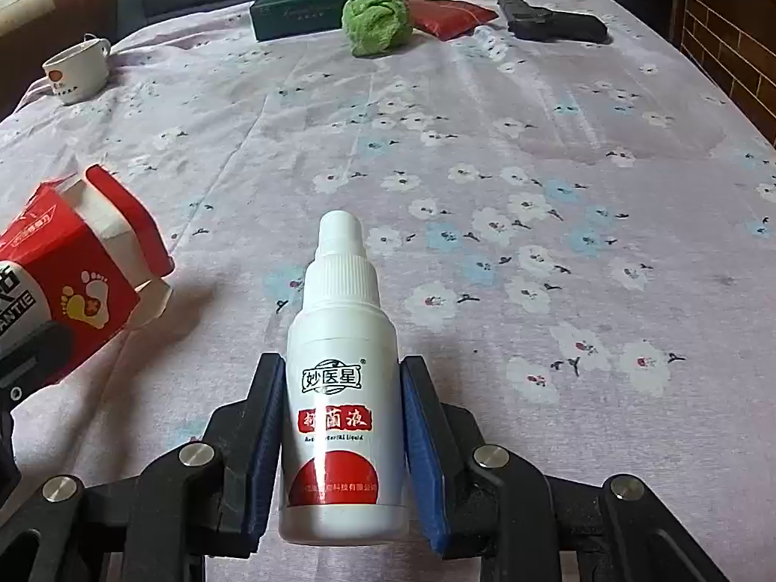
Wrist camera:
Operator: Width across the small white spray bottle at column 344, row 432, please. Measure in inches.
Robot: 1.0 in
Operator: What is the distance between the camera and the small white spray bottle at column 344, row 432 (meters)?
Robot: 0.092 m
